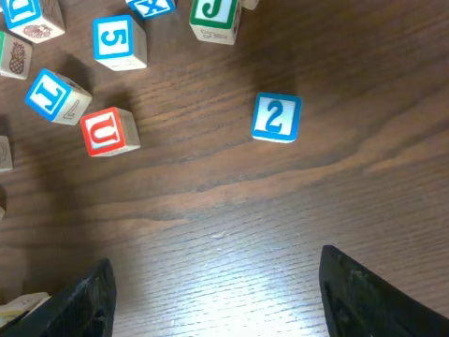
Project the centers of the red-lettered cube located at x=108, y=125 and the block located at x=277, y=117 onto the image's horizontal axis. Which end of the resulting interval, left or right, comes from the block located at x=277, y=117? right
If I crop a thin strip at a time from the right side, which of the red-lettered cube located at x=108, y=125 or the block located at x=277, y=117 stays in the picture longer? the red-lettered cube
